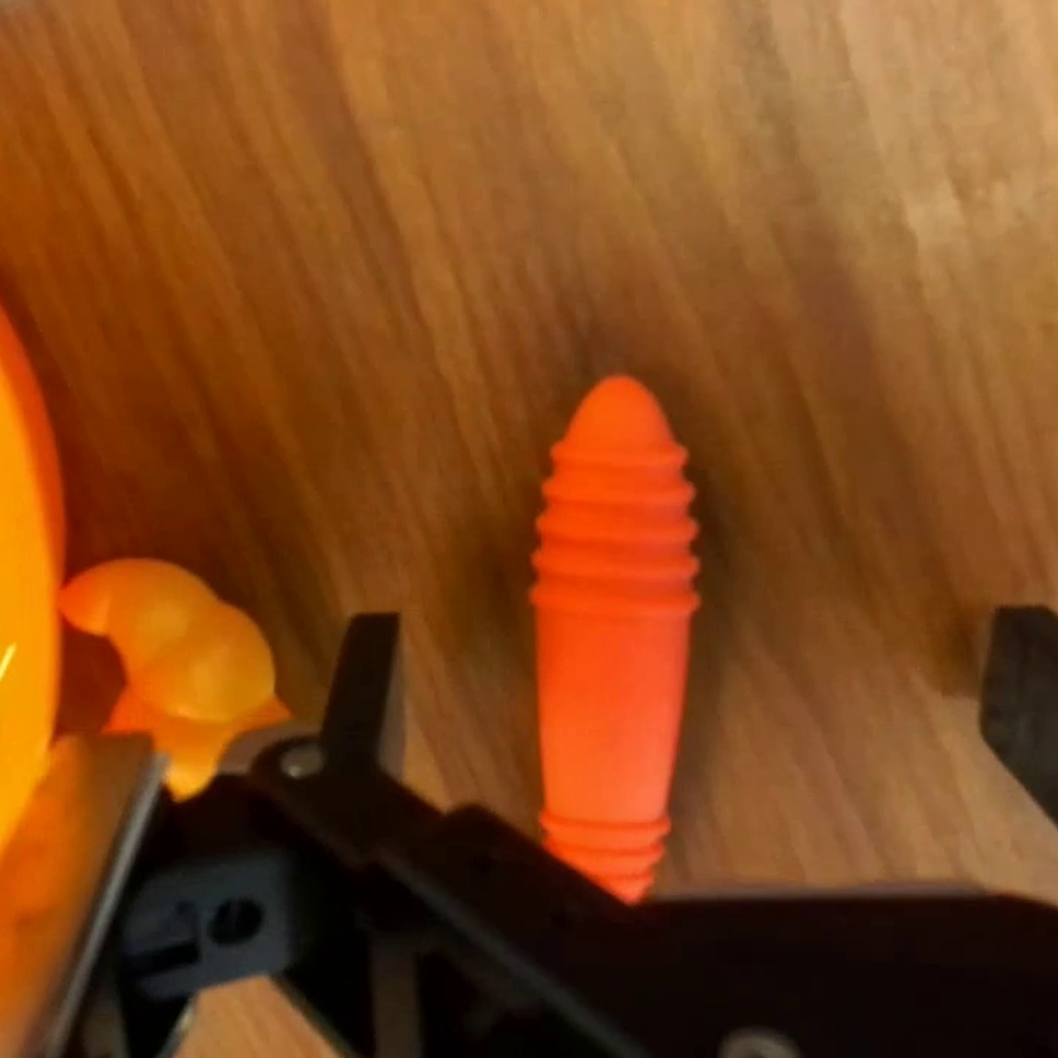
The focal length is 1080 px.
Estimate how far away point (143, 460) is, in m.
0.176
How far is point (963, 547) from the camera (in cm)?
16.8
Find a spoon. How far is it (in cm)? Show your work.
Position in the image: (613, 647)
Endpoints: (537, 638), (688, 638)
Size in the image = 688 - 537 = 151 px
True size ≈ 2.2 cm
Depth = focal length * true size / size in the image = 1080 * 2.2 / 151 = 15.7 cm
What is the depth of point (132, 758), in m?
0.111
